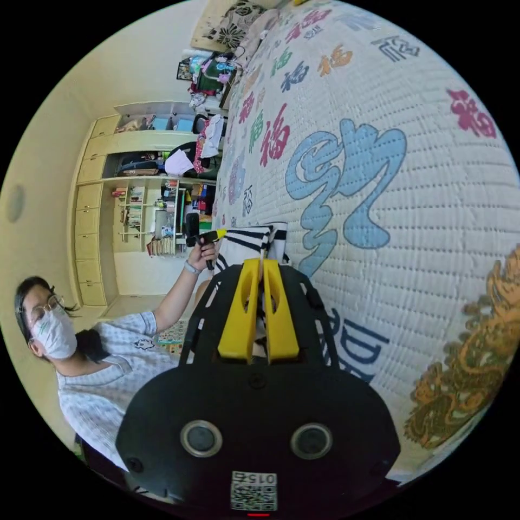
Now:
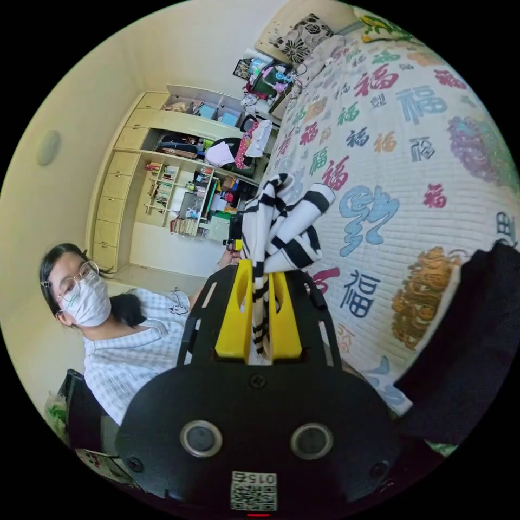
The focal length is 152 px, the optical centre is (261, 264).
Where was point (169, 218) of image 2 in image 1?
[146, 241]
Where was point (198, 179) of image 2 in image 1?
[165, 194]
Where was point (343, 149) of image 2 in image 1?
[278, 100]
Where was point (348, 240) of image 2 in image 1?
[308, 245]
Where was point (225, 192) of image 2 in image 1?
[196, 200]
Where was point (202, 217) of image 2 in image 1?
[178, 232]
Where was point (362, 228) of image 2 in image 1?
[333, 214]
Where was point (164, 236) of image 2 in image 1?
[145, 261]
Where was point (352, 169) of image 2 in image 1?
[294, 116]
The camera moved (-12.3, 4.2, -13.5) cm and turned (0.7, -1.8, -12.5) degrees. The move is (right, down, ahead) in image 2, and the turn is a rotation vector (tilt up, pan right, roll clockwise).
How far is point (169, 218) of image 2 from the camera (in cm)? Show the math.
In image 1: (146, 241)
Lens distortion: too large to triangulate
Estimated depth: about 227.4 cm
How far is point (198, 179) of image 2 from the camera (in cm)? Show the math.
In image 1: (165, 194)
Lens distortion: too large to triangulate
Estimated depth: about 203.6 cm
